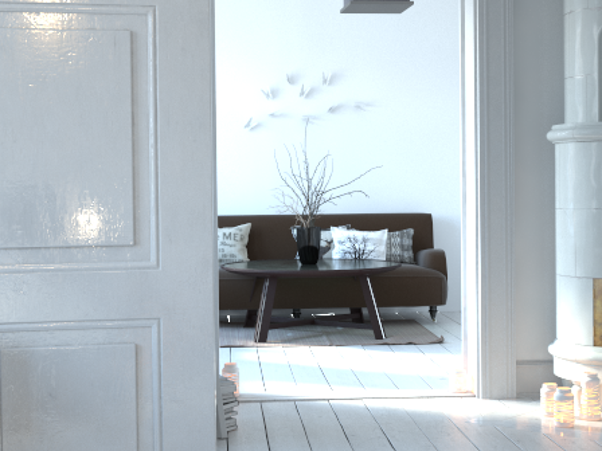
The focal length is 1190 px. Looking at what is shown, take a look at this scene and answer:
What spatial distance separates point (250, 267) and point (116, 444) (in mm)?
5603

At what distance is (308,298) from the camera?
891 centimetres

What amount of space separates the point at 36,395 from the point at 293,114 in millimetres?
7296

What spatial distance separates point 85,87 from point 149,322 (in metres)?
0.56

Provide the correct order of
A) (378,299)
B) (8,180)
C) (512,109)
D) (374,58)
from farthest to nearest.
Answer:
(374,58) > (378,299) > (512,109) > (8,180)

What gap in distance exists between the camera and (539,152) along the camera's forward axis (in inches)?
235

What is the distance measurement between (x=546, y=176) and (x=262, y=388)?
1.84m

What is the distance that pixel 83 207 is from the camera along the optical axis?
270 cm

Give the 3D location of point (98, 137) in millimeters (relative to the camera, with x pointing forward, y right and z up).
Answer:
(2702, -460, 200)

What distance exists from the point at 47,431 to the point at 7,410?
10 centimetres

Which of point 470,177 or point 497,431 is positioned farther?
point 470,177

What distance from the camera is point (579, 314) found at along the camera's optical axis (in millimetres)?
5535

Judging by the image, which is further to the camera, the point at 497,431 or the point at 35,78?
the point at 497,431

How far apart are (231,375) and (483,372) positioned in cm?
125

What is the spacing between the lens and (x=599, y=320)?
5460mm

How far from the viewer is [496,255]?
591cm

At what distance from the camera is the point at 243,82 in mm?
9816

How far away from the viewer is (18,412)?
8.79 ft

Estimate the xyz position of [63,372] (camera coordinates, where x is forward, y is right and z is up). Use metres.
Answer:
(2.70, -0.54, -0.33)

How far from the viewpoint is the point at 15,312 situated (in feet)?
8.77

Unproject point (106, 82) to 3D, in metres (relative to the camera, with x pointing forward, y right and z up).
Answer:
(2.70, -0.44, 0.33)

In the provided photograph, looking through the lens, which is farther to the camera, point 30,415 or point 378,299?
point 378,299

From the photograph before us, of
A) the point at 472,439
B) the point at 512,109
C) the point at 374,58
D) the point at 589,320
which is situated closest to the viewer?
the point at 472,439
